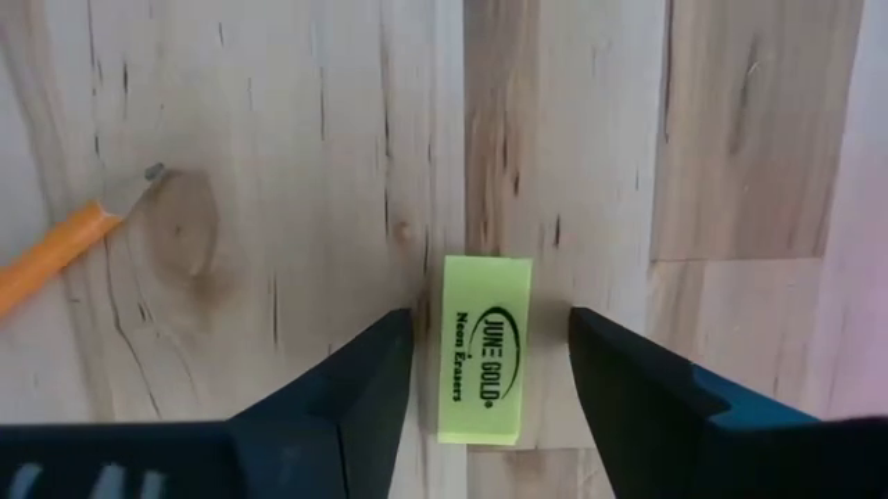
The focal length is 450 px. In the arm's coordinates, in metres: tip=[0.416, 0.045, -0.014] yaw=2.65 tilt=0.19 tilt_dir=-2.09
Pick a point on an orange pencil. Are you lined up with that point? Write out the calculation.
Orange pencil: pixel (61, 250)
Spot straight below the gripper: (494, 327)
Error right in the image ≈ -0.091 m
Error up in the image ≈ 0.020 m
Image right, in the arm's axes = (cos(yaw), sin(yaw)) = (cos(2.65), sin(2.65)) = (-0.882, 0.472)
Image up, in the arm's axes = (-sin(yaw), cos(yaw)) = (-0.472, -0.882)
Move = error right · image right + error up · image up = -0.091 · (-0.882, 0.472) + 0.020 · (-0.472, -0.882) = (0.071, -0.061) m
New position = tip + move = (0.416, 0.045) + (0.071, -0.061) = (0.487, -0.016) m
Length of the move = √(0.071² + (-0.061)²) = 0.094 m
Lined up (within 0.02 m)? 0.094 ≥ 0.02, so no
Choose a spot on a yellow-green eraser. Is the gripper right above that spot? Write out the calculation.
Yellow-green eraser: pixel (484, 351)
Spot straight below the gripper: (494, 327)
Error right in the image ≈ -0.003 m
Error up in the image ≈ -0.001 m
Image right, in the arm's axes = (cos(yaw), sin(yaw)) = (cos(2.65), sin(2.65)) = (-0.882, 0.472)
Image up, in the arm's axes = (-sin(yaw), cos(yaw)) = (-0.472, -0.882)
Move = error right · image right + error up · image up = -0.003 · (-0.882, 0.472) + (-0.001) · (-0.472, -0.882) = (0.003, -0.001) m
New position = tip + move = (0.416, 0.045) + (0.003, -0.001) = (0.419, 0.044) m
Length of the move = √(0.003² + (-0.001)²) = 0.003 m
Lined up (within 0.02 m)? 0.003 < 0.02, so yes
